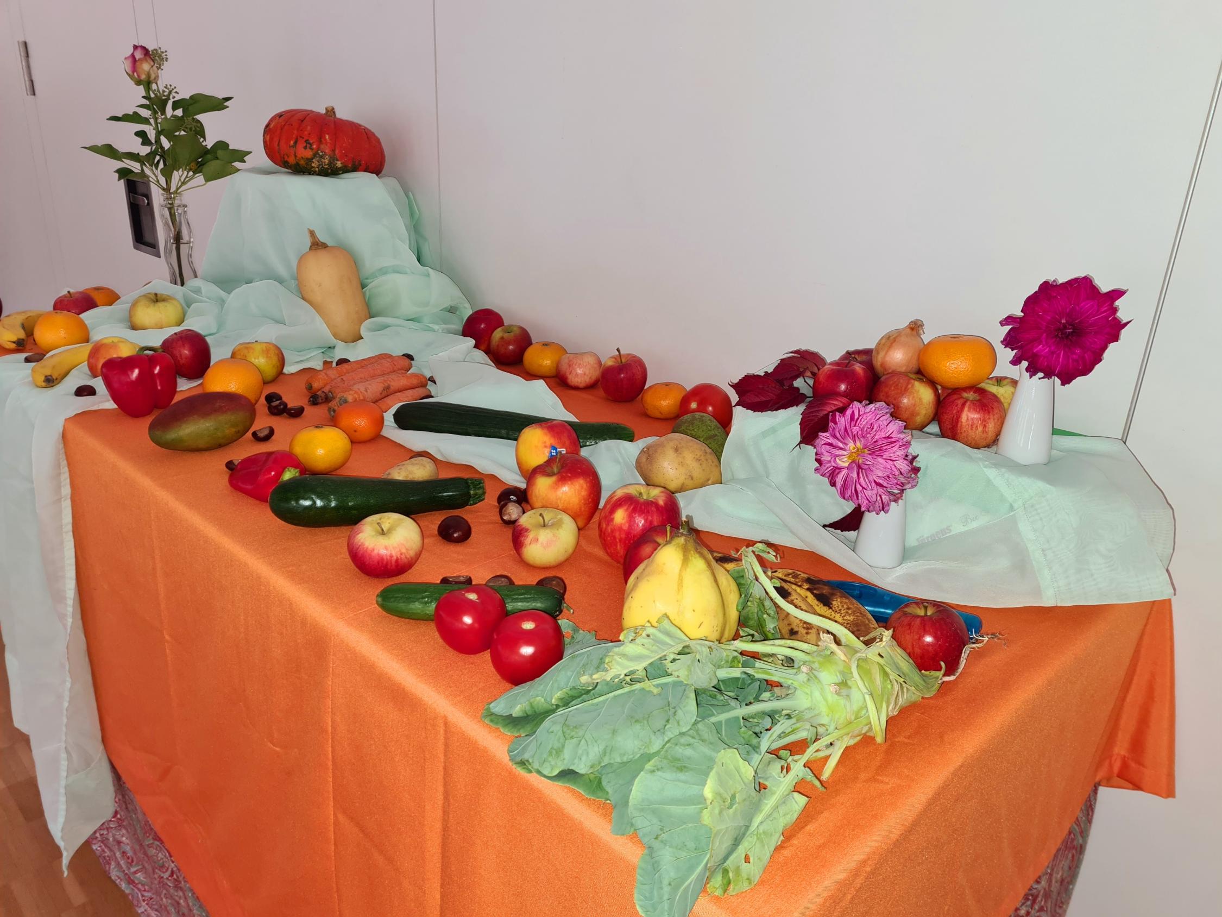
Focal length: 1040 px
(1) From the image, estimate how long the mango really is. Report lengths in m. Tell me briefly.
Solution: Approximately 0.14 metres.
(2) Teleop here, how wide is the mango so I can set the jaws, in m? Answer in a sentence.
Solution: My estimate is 0.07 metres.
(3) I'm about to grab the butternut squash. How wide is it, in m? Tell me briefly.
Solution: Approximately 0.10 metres.
